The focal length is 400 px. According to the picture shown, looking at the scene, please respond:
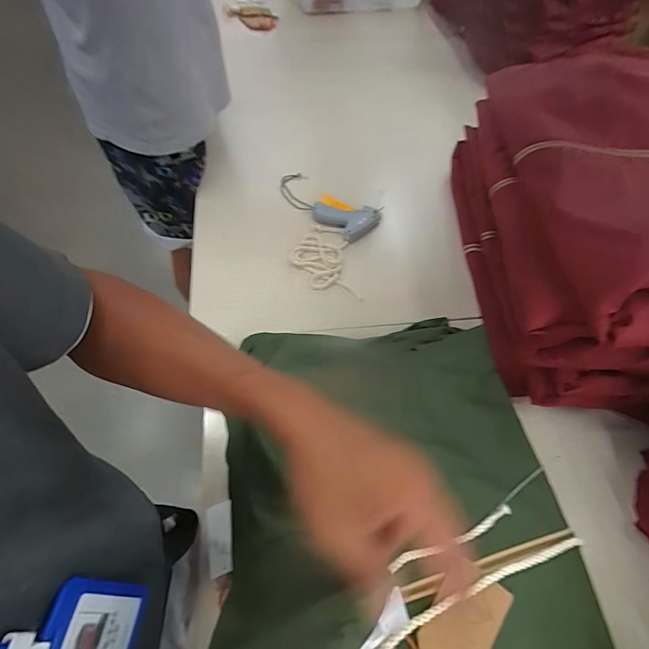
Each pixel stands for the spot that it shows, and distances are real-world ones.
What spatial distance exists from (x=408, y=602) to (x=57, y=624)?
302mm

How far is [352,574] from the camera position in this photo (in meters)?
0.231

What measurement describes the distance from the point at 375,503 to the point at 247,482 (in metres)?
0.222

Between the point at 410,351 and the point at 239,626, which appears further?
the point at 410,351

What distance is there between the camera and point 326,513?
0.233 meters

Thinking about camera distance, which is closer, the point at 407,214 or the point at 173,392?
the point at 173,392

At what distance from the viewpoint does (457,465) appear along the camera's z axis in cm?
46.4

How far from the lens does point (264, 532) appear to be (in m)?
0.381

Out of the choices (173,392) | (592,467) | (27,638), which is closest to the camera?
(27,638)

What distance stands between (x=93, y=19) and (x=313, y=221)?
0.427m

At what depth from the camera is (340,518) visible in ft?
0.762

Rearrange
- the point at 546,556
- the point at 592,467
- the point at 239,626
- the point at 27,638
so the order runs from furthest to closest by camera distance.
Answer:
the point at 592,467
the point at 546,556
the point at 239,626
the point at 27,638

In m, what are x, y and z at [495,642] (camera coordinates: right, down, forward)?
(0.159, 0.296, 0.371)

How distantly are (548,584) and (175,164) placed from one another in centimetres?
80.5

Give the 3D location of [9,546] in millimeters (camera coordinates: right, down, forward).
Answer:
(-165, 117, 209)

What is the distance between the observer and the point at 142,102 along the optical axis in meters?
0.642

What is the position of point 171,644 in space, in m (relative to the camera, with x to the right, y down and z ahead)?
(-0.162, 0.340, 0.422)

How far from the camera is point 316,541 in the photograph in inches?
9.24

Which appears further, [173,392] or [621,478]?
[621,478]

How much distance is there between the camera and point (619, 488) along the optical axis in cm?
53.4

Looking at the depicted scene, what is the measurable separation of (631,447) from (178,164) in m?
0.859

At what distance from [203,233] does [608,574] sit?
0.817 metres

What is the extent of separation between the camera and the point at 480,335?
0.526m
